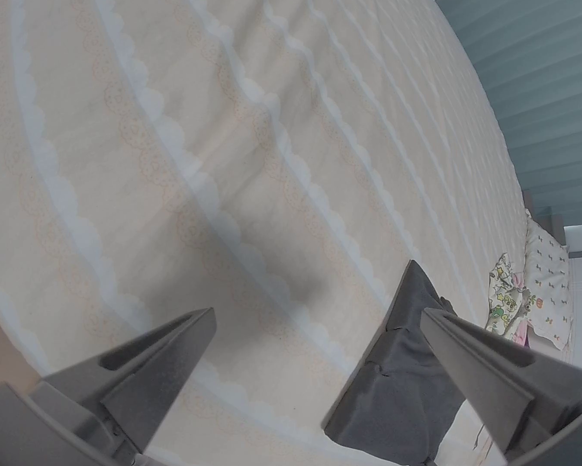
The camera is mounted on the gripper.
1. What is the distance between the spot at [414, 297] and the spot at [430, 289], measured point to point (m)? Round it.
0.04m
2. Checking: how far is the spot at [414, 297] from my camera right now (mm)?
229mm
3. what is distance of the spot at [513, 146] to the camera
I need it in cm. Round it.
95cm
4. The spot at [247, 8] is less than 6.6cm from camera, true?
no
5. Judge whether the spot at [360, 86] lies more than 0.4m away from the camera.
no
